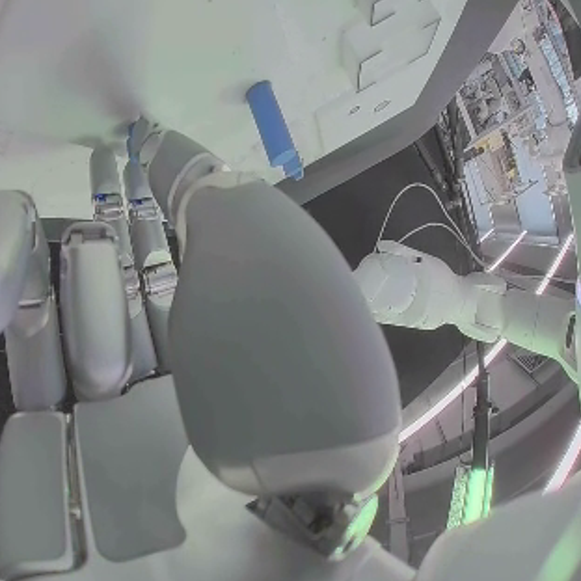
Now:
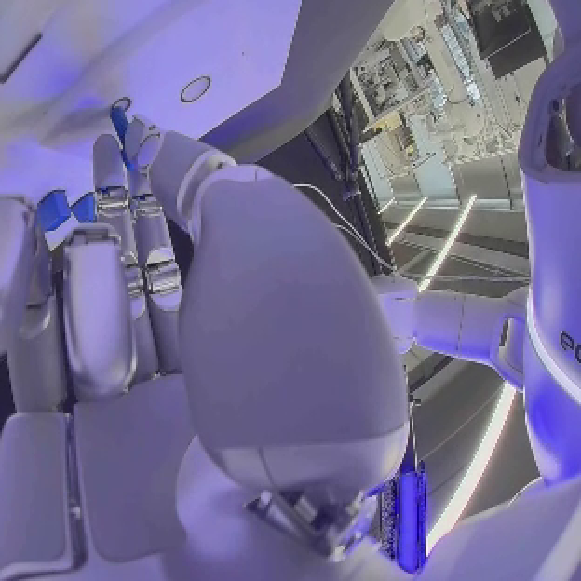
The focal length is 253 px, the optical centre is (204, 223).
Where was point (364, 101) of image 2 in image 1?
[466, 118]
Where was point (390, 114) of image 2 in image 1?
[492, 133]
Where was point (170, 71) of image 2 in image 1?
[377, 96]
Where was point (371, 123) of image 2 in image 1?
[473, 142]
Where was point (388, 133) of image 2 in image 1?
[490, 154]
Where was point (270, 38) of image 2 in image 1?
[418, 80]
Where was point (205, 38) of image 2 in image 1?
[395, 81]
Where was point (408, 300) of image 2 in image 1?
[495, 293]
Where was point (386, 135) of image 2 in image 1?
[488, 156]
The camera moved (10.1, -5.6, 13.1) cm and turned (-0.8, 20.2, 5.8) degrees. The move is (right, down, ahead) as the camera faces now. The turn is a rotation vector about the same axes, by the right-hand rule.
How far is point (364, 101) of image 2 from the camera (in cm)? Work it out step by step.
Match in image 1: (466, 118)
Lens distortion: too large to triangulate
Depth by eye ≈ 293.4 cm
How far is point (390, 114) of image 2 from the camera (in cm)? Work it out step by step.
Match in image 1: (492, 133)
Lens distortion: too large to triangulate
Depth by eye ≈ 280.0 cm
